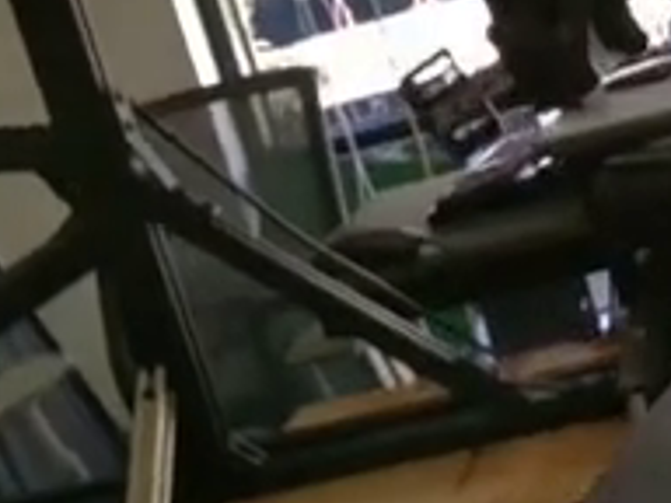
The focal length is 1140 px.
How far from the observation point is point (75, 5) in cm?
80.2

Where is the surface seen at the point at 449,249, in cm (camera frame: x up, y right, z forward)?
(0.2, 11.7, 116.0)

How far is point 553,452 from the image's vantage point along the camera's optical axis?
734 millimetres

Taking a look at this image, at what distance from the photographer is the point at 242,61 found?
3989 millimetres

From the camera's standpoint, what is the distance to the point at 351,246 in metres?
1.196

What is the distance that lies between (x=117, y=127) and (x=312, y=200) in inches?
42.77

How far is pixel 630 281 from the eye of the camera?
2.511ft

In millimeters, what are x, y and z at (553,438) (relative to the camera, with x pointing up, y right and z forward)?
(-126, 146, 755)

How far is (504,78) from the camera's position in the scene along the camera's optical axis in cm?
60.8

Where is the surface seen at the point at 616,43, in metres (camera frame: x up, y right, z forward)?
(0.111, 0.148, 0.585)

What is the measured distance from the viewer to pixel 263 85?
1.957 metres

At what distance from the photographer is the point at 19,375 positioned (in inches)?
78.47

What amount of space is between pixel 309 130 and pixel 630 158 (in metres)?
1.209

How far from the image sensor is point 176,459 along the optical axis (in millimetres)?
841
